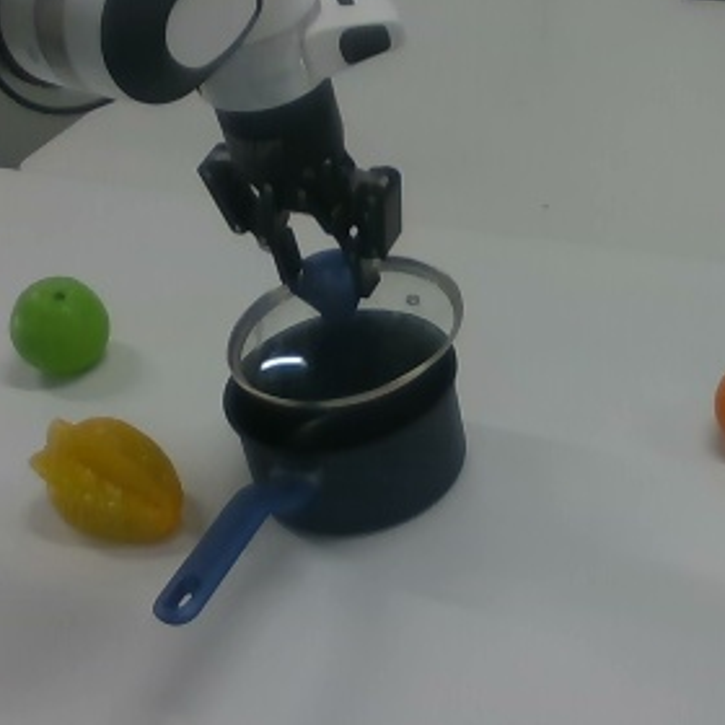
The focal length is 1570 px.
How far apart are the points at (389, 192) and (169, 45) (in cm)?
22.3
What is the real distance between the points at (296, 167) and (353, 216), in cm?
7.1
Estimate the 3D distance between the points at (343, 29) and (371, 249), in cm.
15.9
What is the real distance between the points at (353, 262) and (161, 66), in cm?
26.1
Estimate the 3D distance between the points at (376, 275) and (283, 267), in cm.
7.0
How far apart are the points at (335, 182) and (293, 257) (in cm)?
11.2
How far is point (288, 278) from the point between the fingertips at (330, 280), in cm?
2.9
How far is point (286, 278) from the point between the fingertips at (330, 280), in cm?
3.1
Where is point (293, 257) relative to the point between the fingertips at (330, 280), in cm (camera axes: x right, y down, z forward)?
-2.6, -1.6, 0.5
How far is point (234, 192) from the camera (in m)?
1.055
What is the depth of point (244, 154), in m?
0.974
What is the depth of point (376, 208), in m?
0.998
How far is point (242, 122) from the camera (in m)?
0.954
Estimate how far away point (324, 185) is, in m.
1.004
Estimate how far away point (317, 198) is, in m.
1.010
